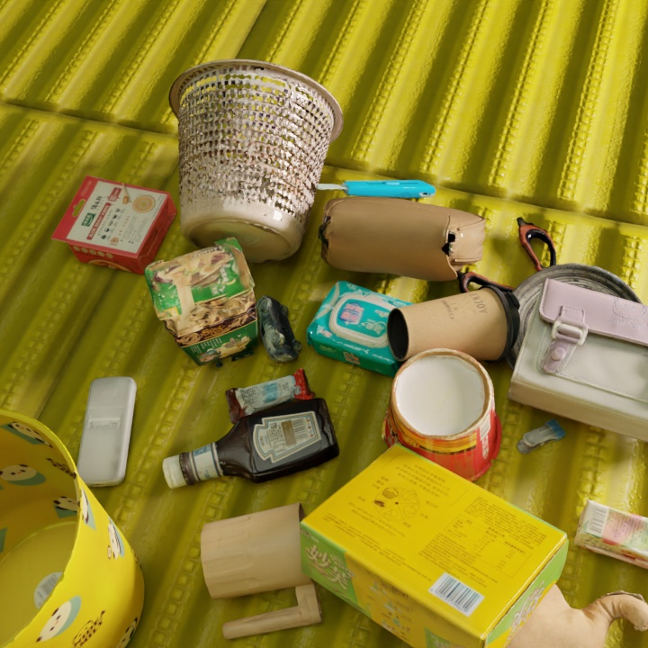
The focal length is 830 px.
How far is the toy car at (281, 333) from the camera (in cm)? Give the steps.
Edges: (263, 296), (289, 362)
True span parallel to the image plane ≈ 8.7 cm
Apparent span = √((289 − 263)² + (362 − 296)²) = 71 px
Depth = focal length × true span ÷ apparent span = 830 × 8.7 ÷ 71 = 101.7 cm
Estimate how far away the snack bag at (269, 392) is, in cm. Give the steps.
Edges: (228, 407), (308, 381)
True span parallel to the image plane ≈ 9.9 cm
Apparent span = √((308 − 228)² + (407 − 381)²) = 84 px
Depth = focal length × true span ÷ apparent span = 830 × 9.9 ÷ 84 = 97.8 cm
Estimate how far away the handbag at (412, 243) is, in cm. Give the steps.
Edges: (319, 226), (483, 247)
True span parallel to the image plane ≈ 20.4 cm
Apparent span = √((483 − 319)² + (247 − 226)²) = 165 px
Depth = focal length × true span ÷ apparent span = 830 × 20.4 ÷ 165 = 102.6 cm
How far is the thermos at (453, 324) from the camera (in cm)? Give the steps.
Edges: (387, 324), (519, 324)
True span parallel to the image plane ≈ 15.2 cm
Apparent span = 519 − 387 = 132 px
Depth = focal length × true span ÷ apparent span = 830 × 15.2 ÷ 132 = 95.6 cm
